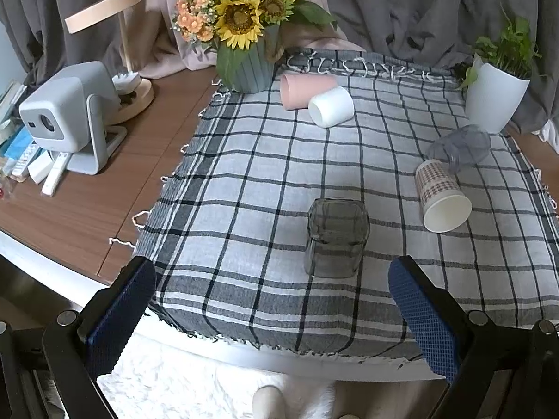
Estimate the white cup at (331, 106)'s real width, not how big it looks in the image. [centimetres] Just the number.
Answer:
8.3
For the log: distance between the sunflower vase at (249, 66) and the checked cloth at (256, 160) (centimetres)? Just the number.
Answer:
22.3
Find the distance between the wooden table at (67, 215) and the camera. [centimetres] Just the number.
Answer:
41.7
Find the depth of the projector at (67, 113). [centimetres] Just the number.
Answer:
37.3
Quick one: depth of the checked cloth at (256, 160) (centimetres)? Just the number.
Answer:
46.9
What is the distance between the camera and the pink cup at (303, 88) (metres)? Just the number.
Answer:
0.517
